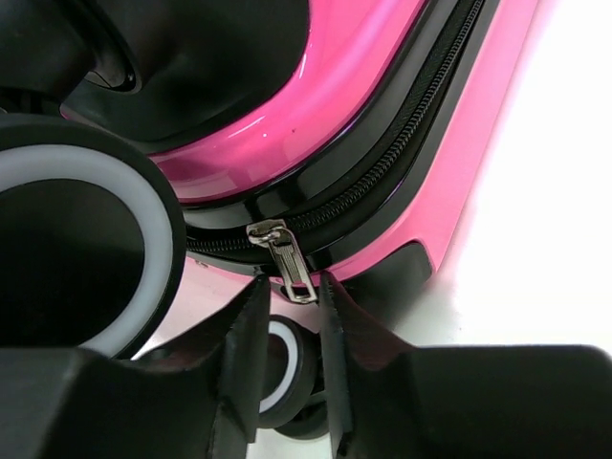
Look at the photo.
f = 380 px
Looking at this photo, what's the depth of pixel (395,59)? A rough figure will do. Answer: 12 cm
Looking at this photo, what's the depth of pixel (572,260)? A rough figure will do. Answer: 19 cm
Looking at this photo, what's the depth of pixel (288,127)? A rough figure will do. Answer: 10 cm
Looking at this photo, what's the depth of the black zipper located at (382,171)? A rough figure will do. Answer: 12 cm
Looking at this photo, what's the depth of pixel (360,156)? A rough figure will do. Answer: 12 cm
